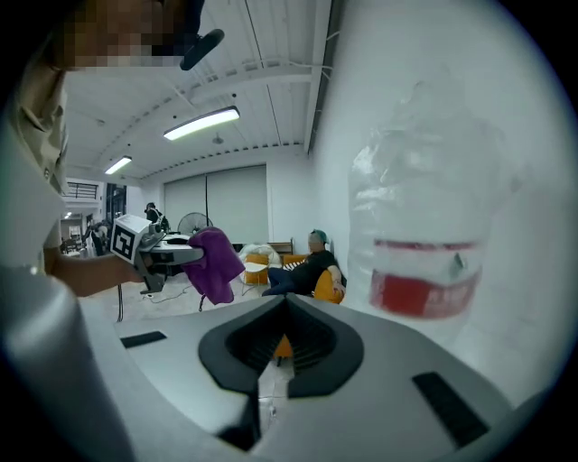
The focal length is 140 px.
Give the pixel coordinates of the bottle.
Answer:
(426, 217)

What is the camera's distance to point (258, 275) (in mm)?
2263

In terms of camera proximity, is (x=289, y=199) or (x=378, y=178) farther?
(x=289, y=199)

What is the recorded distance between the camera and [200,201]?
3287mm

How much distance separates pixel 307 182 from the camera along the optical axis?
292.7 cm

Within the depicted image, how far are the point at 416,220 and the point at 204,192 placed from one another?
409.6cm

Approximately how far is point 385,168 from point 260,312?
0.23 meters

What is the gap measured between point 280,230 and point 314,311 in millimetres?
3020

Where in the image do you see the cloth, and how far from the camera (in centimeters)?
(214, 262), 25.7 centimeters

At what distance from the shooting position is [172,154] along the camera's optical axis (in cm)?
243.4

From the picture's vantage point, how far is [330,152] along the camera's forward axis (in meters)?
1.49

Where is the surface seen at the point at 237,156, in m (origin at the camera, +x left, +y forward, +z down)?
(1.274, 2.998, -1.811)

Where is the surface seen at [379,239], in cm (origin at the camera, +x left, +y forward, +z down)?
(-12.4, 16.8, 1.3)

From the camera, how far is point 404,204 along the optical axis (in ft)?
0.47

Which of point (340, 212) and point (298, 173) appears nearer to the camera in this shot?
point (340, 212)

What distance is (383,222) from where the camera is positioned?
0.16 m

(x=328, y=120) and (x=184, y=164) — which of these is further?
(x=184, y=164)

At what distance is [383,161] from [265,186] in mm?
3217

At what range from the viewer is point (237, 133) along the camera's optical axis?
227.1 cm
